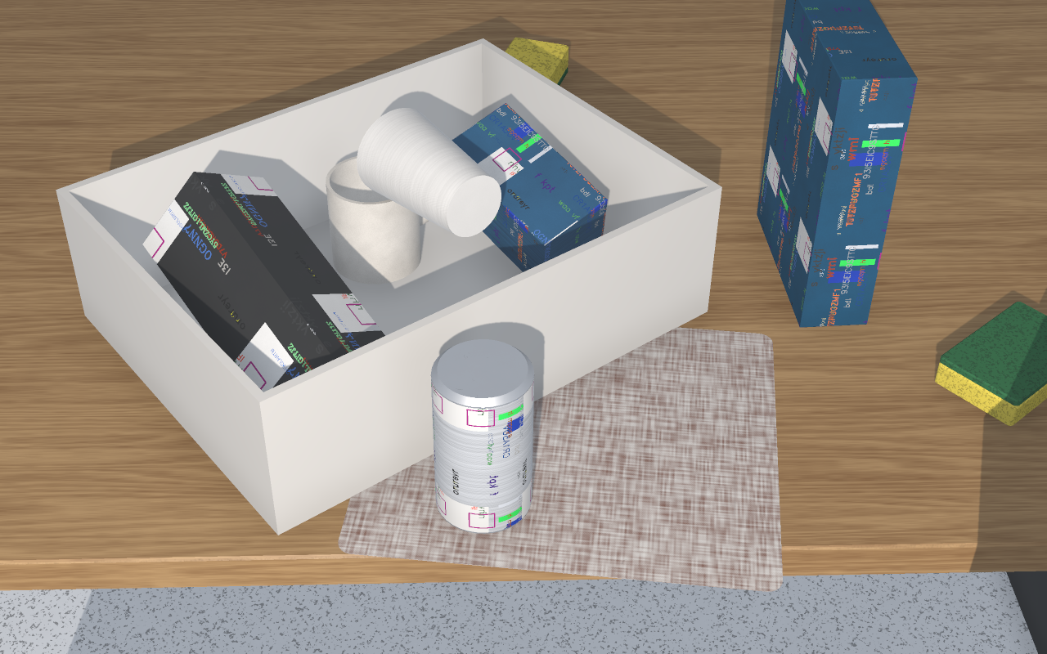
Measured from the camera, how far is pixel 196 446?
1028 mm

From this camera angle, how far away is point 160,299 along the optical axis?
0.97m

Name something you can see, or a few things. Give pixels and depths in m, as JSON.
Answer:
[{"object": "cup", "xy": [427, 172], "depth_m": 1.057}, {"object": "can", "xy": [483, 435], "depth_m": 0.903}]

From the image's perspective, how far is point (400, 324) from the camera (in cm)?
113.5

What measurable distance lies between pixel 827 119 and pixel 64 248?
2.103ft

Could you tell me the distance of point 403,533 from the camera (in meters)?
0.96

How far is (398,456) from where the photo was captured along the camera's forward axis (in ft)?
3.28

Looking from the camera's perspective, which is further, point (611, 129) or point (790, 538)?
point (611, 129)

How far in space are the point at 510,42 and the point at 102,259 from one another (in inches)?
23.94

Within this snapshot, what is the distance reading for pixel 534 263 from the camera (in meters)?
1.15

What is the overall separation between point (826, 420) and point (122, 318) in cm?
52.7

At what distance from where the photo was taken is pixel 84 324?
3.726 feet

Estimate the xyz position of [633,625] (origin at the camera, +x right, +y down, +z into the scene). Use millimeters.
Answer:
(144, 390, 1867)

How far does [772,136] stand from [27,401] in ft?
2.07

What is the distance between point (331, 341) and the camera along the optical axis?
962 mm

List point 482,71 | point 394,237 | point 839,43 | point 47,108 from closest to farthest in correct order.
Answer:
point 839,43 < point 394,237 < point 482,71 < point 47,108

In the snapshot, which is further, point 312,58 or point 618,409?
point 312,58

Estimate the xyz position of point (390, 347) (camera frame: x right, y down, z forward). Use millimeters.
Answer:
(-87, 13, 937)
